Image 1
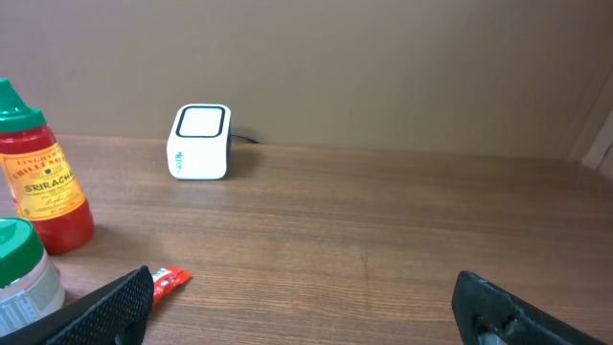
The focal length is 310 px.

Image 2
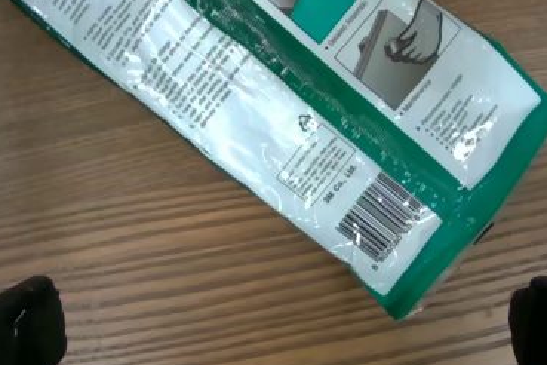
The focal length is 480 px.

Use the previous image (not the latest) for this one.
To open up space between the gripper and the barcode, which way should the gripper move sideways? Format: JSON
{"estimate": "right"}
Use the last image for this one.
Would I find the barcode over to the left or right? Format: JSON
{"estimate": "right"}
